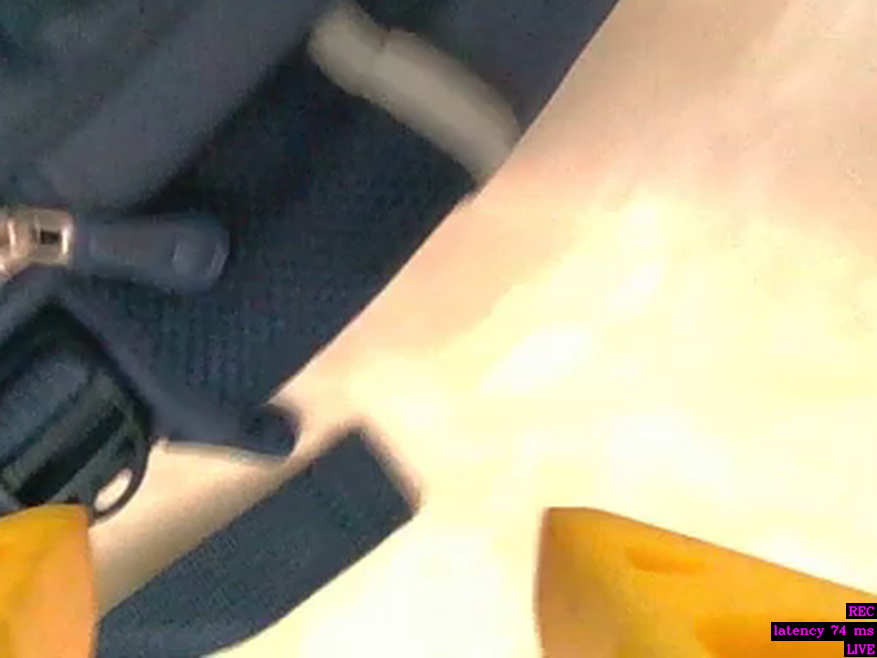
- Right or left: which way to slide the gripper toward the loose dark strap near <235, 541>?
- Left, as far as I can tell.
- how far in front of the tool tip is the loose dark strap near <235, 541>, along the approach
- About 9.6 centimetres.
